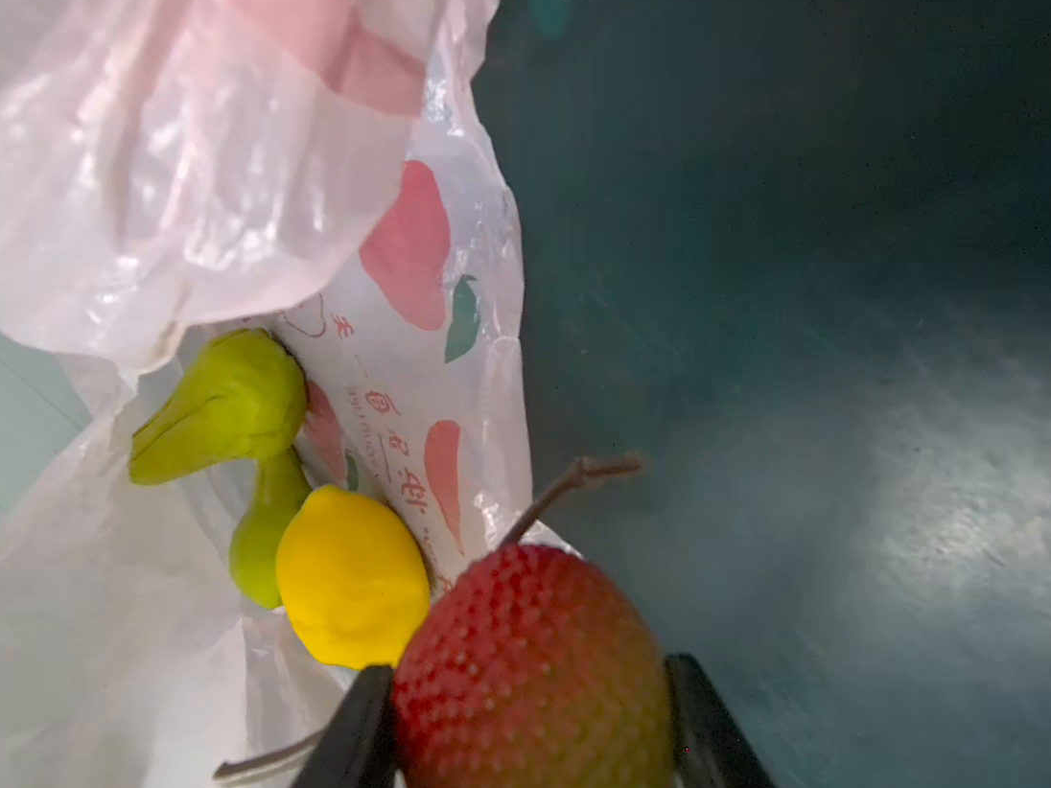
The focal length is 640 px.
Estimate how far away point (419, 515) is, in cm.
30.4
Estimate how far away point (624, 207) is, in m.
0.153
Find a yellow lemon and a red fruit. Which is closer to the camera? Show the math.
Yellow lemon: pixel (353, 572), depth ≈ 30.3 cm
Red fruit: pixel (531, 688), depth ≈ 8.0 cm
Depths: 8.0 < 30.3
Closer to the camera: red fruit
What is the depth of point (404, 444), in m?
0.289
